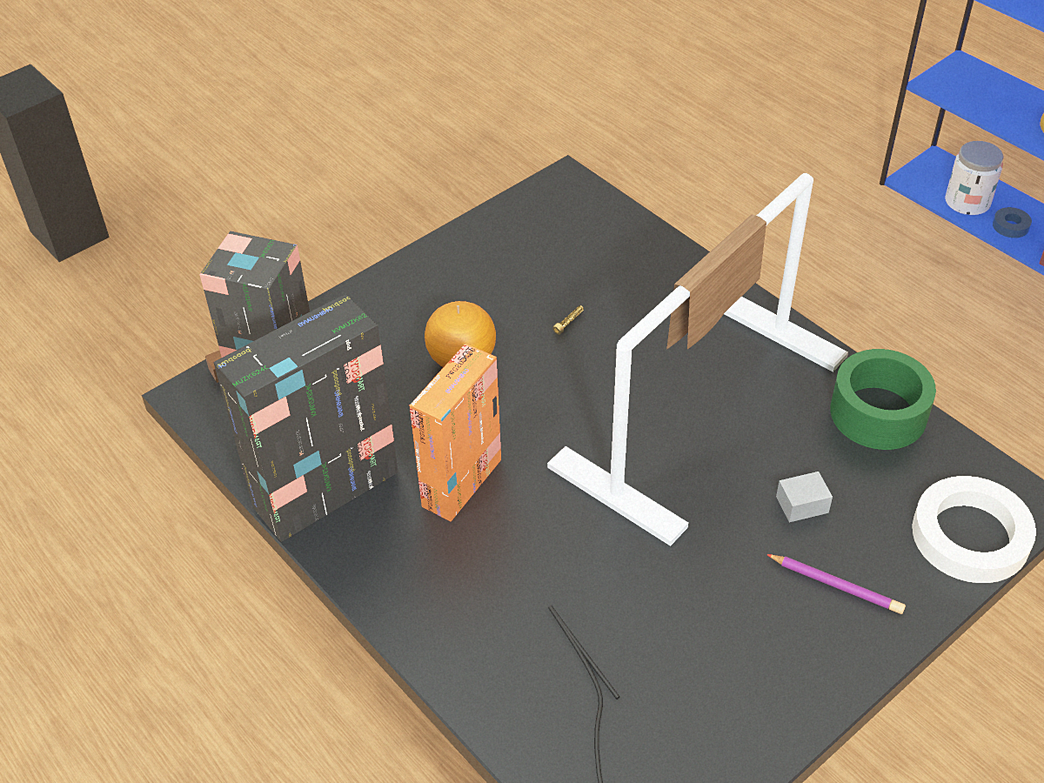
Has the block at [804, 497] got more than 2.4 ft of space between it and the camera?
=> yep
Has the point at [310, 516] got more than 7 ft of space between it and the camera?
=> nope
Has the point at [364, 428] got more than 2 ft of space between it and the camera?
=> yep
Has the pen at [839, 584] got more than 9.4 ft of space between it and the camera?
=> nope
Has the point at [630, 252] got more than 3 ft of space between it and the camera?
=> yep
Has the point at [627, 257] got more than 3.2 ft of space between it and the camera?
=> yep
